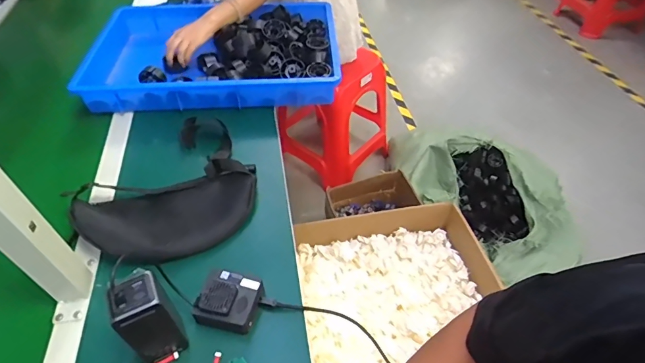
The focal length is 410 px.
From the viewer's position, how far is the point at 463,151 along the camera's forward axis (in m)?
1.49

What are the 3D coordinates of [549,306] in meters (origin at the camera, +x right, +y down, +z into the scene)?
(0.186, 0.102, 0.332)

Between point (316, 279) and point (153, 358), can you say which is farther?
point (316, 279)

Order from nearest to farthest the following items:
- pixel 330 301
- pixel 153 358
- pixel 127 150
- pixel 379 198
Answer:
pixel 153 358 < pixel 127 150 < pixel 330 301 < pixel 379 198

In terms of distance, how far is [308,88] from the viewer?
843 mm

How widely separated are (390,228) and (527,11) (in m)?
1.94

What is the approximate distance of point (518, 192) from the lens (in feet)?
4.49

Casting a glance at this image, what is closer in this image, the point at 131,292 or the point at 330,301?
the point at 131,292

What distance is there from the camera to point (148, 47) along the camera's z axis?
3.512 ft

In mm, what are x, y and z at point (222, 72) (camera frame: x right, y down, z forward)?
(-218, -238, 887)

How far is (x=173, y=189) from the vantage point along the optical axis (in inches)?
27.70

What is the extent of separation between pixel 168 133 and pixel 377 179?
2.447 feet

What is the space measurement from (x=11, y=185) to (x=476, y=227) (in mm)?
1336

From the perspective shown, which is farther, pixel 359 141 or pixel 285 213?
pixel 359 141

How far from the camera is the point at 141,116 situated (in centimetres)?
85.1

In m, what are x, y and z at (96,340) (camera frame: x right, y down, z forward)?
(-0.299, 0.210, 0.536)

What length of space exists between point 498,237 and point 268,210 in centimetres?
98.0

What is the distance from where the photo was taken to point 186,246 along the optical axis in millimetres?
626

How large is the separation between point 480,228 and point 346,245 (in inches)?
22.23

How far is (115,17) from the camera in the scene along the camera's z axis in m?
1.05

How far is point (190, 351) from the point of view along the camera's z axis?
0.52 m

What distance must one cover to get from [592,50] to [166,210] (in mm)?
2229

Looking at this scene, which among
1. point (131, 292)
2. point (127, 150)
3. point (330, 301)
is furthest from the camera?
point (330, 301)
